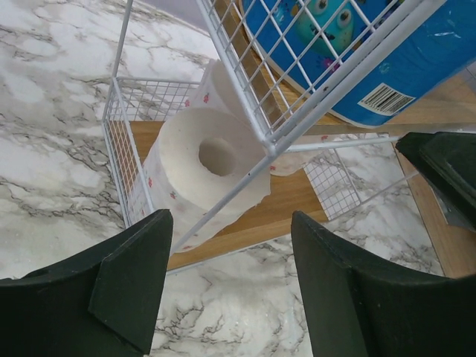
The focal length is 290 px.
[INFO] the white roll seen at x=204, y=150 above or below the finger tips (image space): Above.
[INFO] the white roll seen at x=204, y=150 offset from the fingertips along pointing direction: 109 millimeters.
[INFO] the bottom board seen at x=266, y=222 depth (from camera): 397 millimeters.
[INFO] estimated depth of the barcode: 127 millimeters.
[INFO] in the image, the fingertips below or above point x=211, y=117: Below.
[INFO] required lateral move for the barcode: Right.
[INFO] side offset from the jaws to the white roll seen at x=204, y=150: 26 millimeters to the left.
